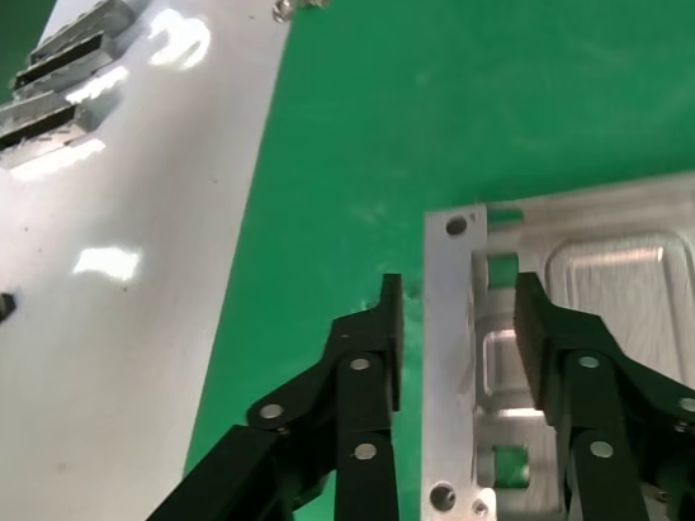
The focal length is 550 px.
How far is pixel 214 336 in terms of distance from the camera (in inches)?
11.27

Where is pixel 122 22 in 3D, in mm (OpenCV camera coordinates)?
(-163, -175, 434)

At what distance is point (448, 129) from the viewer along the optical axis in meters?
0.259

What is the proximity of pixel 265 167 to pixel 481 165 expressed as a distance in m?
0.123

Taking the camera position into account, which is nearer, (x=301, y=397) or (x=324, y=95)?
(x=301, y=397)

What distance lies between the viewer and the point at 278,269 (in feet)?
0.913

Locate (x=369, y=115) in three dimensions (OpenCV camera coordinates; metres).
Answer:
(0.012, -0.074, 0.286)

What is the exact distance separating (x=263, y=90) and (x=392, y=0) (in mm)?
92

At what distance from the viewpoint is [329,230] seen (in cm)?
27.1

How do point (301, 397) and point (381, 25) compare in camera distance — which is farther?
point (381, 25)

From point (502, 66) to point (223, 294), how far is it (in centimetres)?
17.9

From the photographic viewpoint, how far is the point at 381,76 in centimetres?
29.3

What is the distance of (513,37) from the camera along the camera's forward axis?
263mm

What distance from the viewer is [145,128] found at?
0.380m

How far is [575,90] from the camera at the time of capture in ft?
0.770

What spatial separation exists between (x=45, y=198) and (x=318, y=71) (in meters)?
0.212

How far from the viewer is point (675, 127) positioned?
0.678 feet

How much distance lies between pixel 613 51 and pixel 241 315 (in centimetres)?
21.2

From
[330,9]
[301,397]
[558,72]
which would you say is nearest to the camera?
[301,397]

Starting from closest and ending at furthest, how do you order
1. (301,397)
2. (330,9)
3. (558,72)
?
(301,397)
(558,72)
(330,9)

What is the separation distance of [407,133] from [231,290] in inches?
4.65

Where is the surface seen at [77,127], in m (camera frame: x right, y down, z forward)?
(-0.178, -0.089, 0.399)

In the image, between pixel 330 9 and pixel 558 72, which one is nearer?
pixel 558 72
